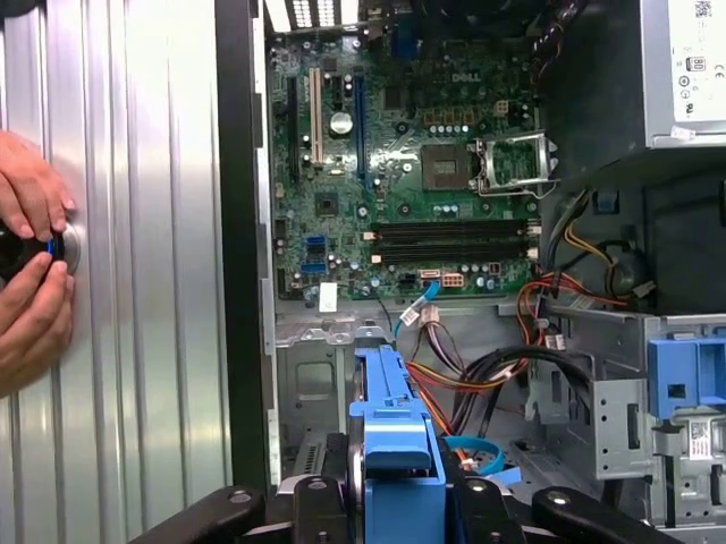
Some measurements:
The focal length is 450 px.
For this image, determine the depth of point (366,17). Roughly is fine. Answer in a sentence.
=> The camera is separated from point (366,17) by 15 inches.
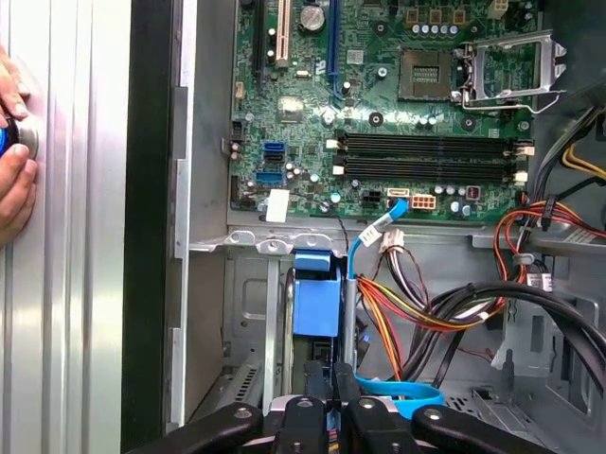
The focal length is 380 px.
For this image, determine the depth of point (517,168). Roughly is fine. Answer in a sentence.
=> The camera is separated from point (517,168) by 11 inches.
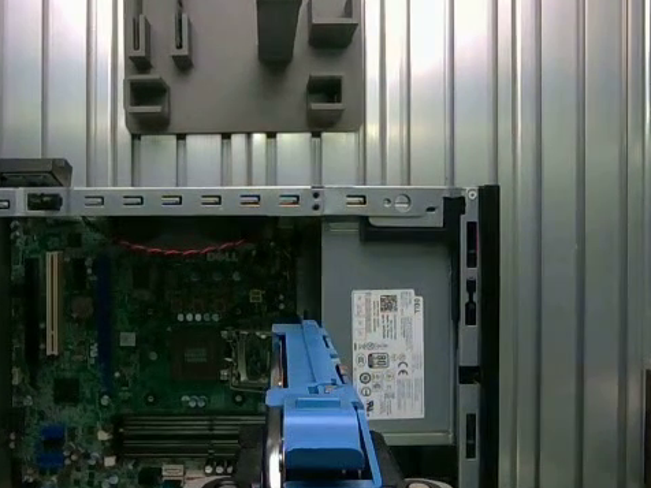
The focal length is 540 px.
For this image, determine the depth of point (543,358). Roughly is fine. Answer in a sentence.
=> The camera is separated from point (543,358) by 20 inches.
